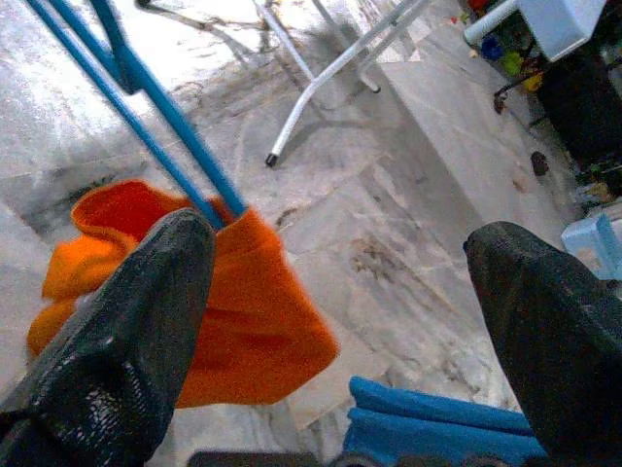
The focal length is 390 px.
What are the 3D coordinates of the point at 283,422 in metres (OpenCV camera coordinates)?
(-0.060, 0.426, 0.872)

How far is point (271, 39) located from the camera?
1.16 m

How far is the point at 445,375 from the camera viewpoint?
1.20 meters

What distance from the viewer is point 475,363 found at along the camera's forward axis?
4.256 feet

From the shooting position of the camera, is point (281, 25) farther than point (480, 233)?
Yes

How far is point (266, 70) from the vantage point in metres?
1.11

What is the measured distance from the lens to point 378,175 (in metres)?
1.26

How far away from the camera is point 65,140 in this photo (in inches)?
30.26

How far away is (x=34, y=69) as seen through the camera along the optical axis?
2.535 ft

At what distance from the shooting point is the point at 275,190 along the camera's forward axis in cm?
101.3

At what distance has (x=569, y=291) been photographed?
0.218 feet

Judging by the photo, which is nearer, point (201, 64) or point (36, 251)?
point (36, 251)

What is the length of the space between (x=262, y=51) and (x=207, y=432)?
0.97m

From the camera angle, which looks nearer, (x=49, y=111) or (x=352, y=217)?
(x=49, y=111)

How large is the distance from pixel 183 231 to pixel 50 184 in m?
0.80

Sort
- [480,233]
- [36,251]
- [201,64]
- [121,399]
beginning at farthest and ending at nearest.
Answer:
[201,64] > [36,251] > [480,233] > [121,399]

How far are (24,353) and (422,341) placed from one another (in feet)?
3.17

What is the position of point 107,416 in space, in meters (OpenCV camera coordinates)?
(-0.031, 0.028, 0.060)

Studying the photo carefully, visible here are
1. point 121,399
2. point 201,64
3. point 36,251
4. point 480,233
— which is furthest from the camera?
point 201,64

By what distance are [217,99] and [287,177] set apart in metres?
0.26

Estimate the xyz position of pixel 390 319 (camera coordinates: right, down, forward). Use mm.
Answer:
(225, 256, 1123)

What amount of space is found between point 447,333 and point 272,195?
718 mm

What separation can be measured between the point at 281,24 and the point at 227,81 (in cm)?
31.3
